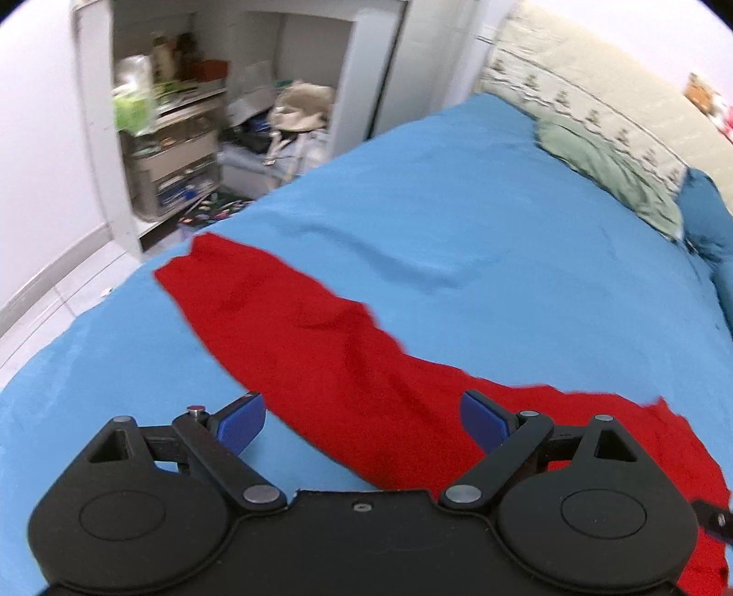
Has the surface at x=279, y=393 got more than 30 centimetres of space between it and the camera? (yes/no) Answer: no
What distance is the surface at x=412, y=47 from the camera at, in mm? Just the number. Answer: 778
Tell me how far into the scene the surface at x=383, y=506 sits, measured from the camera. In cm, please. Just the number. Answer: 5.9
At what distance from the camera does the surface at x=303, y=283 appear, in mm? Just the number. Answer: 287
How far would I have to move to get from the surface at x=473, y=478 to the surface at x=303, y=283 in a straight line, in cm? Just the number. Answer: 24.3
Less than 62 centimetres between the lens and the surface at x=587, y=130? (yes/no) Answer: no
